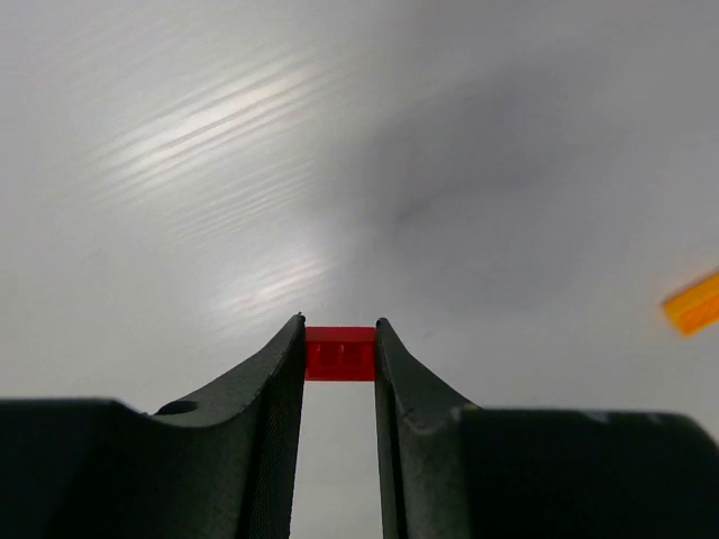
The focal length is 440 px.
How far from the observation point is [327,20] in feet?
0.538

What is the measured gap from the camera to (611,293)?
0.210 m

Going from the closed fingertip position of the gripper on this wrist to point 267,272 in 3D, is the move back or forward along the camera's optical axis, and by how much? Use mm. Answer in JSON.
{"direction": "forward", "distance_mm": 57}

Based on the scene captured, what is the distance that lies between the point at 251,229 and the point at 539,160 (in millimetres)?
129

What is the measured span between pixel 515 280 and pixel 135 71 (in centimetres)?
18.6

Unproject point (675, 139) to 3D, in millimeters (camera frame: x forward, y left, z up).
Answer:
(181, -132, 55)

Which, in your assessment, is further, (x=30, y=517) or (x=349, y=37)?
(x=349, y=37)

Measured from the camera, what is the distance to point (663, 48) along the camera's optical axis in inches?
6.57

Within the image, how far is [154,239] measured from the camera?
20.0 cm

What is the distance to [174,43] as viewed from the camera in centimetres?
16.8

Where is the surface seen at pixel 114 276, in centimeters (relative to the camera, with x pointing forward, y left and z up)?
(20.8, 11.6, -0.2)

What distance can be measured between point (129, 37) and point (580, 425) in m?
0.198

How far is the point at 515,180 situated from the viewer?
188 mm

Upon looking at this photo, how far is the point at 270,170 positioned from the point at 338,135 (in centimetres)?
3.3

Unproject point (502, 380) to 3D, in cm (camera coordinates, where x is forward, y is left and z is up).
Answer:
(23.1, -7.6, -5.7)

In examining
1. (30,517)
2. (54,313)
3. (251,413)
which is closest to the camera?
(30,517)

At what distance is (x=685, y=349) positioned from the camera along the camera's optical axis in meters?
0.223

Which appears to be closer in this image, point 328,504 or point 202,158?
point 202,158

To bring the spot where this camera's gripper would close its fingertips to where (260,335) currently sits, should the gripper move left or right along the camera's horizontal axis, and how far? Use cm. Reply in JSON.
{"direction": "left", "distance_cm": 4.3}

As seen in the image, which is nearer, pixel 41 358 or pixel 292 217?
pixel 292 217

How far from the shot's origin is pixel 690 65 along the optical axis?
169 mm

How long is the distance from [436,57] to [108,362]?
0.215 meters

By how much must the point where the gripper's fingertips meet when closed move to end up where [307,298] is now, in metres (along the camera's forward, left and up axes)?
(0.063, 0.018, 0.005)

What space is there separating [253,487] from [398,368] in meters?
0.039

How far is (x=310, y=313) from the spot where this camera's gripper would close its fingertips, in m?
0.068

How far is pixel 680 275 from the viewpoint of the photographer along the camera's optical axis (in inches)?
8.09

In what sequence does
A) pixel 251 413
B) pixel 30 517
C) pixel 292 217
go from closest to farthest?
pixel 30 517 < pixel 251 413 < pixel 292 217
